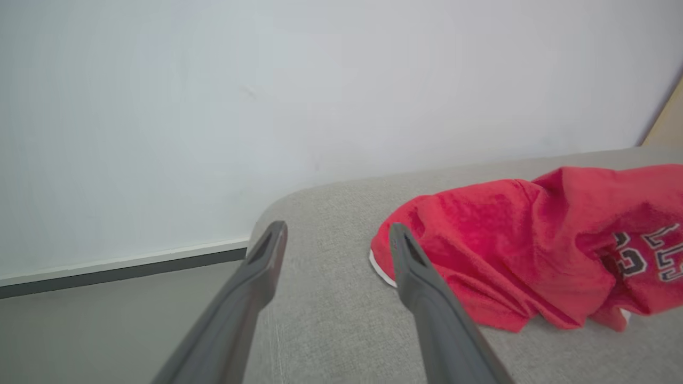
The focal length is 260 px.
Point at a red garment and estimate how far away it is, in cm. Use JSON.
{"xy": [507, 251], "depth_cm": 19.2}
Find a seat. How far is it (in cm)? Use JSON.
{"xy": [330, 298], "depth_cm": 22.8}
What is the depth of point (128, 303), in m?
0.606
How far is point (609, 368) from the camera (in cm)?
15.8
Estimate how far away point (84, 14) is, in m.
0.379
